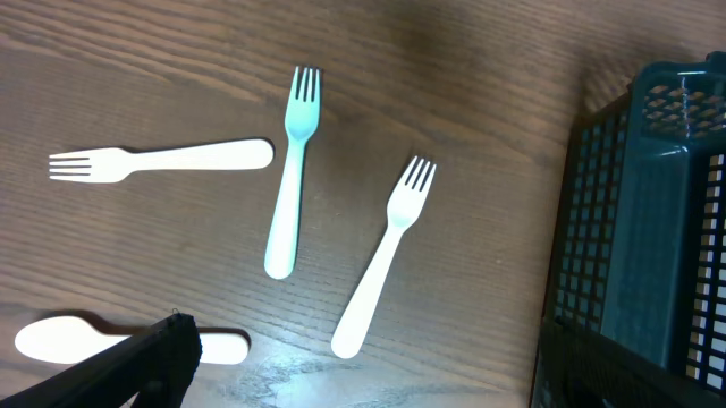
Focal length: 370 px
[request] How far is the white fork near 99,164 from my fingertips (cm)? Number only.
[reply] 27.9
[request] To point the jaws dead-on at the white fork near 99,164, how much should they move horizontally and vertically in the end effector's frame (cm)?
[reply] 20.3 left, 2.3 down
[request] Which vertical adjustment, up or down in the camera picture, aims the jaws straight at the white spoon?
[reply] down
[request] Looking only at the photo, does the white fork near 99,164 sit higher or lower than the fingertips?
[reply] higher
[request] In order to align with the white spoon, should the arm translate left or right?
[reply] left
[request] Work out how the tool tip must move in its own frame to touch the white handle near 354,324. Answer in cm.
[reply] 0.9 left, 13.4 down, 14.1 forward
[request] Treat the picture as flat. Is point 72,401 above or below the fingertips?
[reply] below
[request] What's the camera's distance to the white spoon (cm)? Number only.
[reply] 26.6
